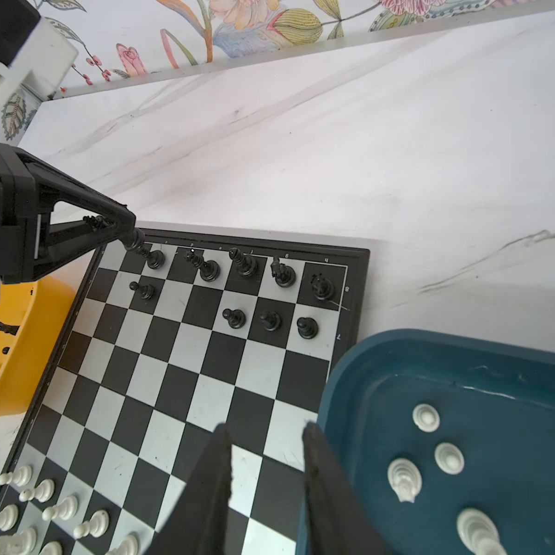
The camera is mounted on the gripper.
Quick sanity check: is the blue tray located at (551,385) closer than 30 centimetres to the end effector tips? (Y/N) Y
